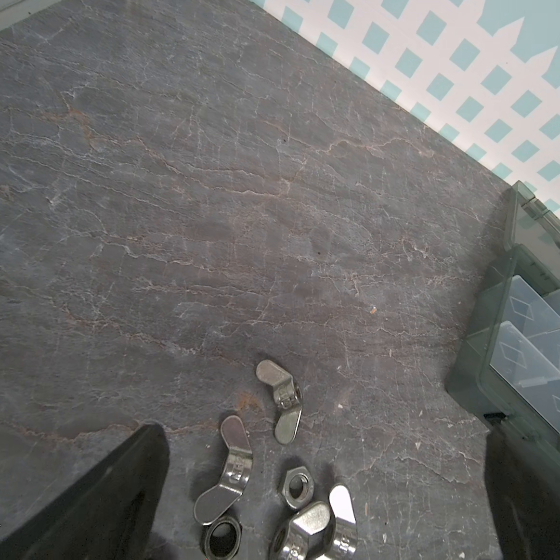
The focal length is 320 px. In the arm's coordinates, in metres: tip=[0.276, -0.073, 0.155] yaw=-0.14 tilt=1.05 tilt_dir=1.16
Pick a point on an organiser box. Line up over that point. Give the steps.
Organiser box: pixel (474, 363)
Going straight down, the gripper lands at: (223, 456)
Error right in the image ≈ 0.206 m
Error up in the image ≈ 0.068 m
Image right, in the arm's axes = (cos(yaw), sin(yaw)) = (cos(-0.14), sin(-0.14)) = (0.990, -0.140)
Image up, in the arm's axes = (-sin(yaw), cos(yaw)) = (0.140, 0.990)
Move = error right × image right + error up × image up = 0.206 × (0.990, -0.140) + 0.068 × (0.140, 0.990) = (0.213, 0.038) m
Target = tip + move = (0.276, -0.073) + (0.213, 0.038) = (0.489, -0.035) m
Distance to move = √(0.213² + 0.038²) = 0.216 m
Already lined up (within 0.02 m)? 0.216 ≥ 0.02, so no
